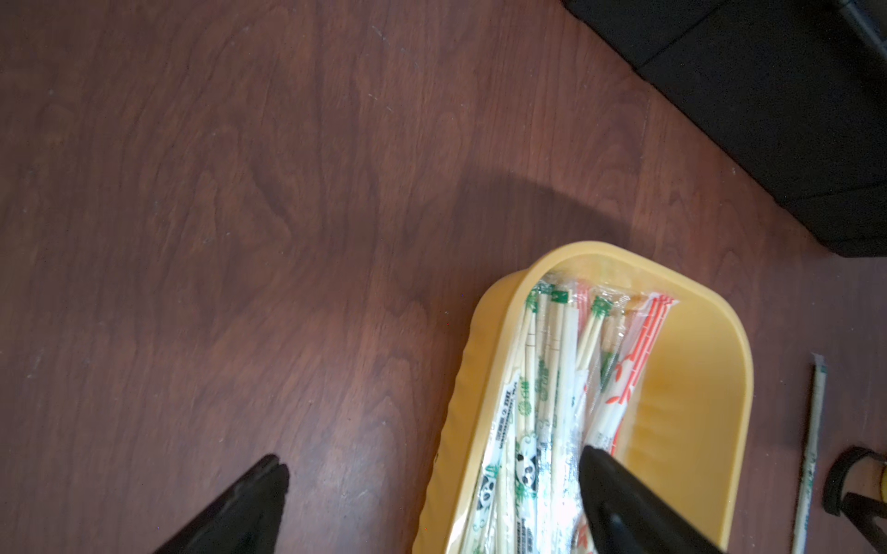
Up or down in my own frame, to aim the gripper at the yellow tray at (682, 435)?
down
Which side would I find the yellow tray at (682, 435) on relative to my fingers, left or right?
right
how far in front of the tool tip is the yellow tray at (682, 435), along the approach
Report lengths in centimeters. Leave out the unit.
7.4
